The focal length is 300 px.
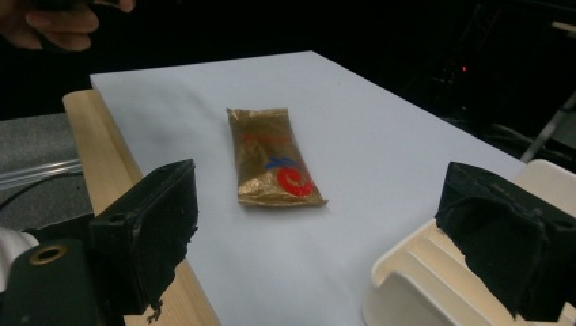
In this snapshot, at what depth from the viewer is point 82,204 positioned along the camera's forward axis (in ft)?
3.47

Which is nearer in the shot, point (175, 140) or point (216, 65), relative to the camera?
point (175, 140)

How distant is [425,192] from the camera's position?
1.215ft

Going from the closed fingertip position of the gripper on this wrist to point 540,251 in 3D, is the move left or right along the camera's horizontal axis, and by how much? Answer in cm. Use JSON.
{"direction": "right", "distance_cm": 4.2}

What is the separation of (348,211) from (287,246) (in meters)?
0.09

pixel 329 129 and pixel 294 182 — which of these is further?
pixel 329 129

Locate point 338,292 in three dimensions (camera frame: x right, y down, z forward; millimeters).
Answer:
(44, 110, 249)

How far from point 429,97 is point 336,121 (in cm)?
154.5

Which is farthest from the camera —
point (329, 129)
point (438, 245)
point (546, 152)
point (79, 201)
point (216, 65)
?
point (546, 152)

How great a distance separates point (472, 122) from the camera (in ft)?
6.22

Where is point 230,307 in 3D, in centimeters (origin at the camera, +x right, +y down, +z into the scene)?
(-4.5, 11.3, 22.9)

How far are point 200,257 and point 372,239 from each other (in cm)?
16.8

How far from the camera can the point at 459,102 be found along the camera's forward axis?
1.97m

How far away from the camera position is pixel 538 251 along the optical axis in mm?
59

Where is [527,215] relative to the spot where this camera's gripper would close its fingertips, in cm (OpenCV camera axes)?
(4.2, 0.5, -5.1)

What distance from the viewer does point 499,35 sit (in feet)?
5.58

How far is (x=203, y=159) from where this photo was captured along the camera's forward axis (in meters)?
0.36

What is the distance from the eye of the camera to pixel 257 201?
296 millimetres

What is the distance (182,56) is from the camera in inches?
48.02

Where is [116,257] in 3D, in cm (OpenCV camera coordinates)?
(-3.6, 2.0, 6.1)

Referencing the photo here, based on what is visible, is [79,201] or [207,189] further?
[79,201]

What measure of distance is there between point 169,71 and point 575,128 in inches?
69.13

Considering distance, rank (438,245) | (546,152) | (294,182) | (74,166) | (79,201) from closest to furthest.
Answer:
1. (438,245)
2. (294,182)
3. (79,201)
4. (74,166)
5. (546,152)

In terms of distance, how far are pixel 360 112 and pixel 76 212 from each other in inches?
40.91

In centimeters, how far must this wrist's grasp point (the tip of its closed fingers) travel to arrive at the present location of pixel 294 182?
20.6

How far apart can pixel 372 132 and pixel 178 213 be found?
0.43m

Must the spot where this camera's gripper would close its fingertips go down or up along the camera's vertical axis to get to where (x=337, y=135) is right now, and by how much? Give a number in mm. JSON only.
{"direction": "up", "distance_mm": 48}
